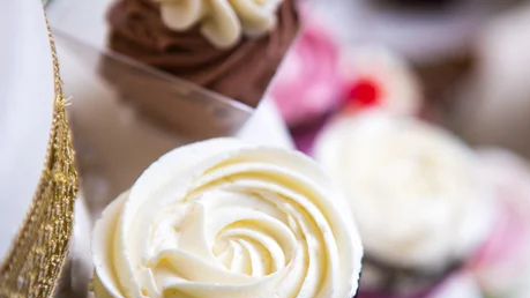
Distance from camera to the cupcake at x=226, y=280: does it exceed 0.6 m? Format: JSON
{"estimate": false}
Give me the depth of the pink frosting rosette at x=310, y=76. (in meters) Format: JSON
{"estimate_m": 0.479}
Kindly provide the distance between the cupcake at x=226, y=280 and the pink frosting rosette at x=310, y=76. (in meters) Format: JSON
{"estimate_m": 0.178}
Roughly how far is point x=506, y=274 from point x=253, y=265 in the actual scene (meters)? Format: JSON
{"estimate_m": 0.238}
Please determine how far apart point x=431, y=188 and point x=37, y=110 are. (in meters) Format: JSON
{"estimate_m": 0.206}
